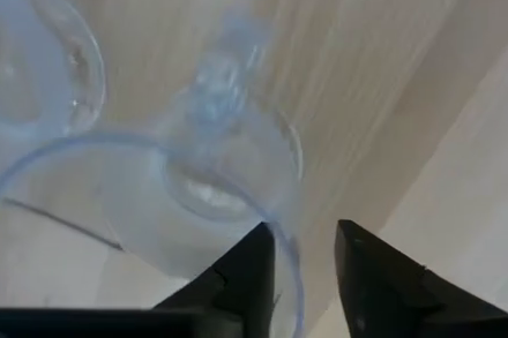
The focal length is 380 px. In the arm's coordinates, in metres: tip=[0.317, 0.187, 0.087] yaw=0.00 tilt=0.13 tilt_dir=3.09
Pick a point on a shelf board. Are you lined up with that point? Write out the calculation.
Shelf board: at (282, 31)
Going straight down, the gripper lands at: (313, 181)
Gap right in the picture ≈ -0.012 m
Gap up in the picture ≈ 0.058 m
Picture right, in the arm's axes = (cos(yaw), sin(yaw)) = (cos(0.00), sin(0.00)) = (1.000, 0.000)
Picture up, in the arm's axes = (-sin(yaw), cos(yaw)) = (0.000, 1.000)
Move = gap right × picture right + gap up × picture up = -0.012 × (1.000, 0.000) + 0.058 × (0.000, 1.000) = (-0.012, 0.058) m
Target = tip + move = (0.317, 0.187) + (-0.012, 0.058) = (0.305, 0.245) m
Distance to move = √((-0.012)² + 0.058²) = 0.059 m
Lined up (within 0.02 m)? 0.059 ≥ 0.02, so no
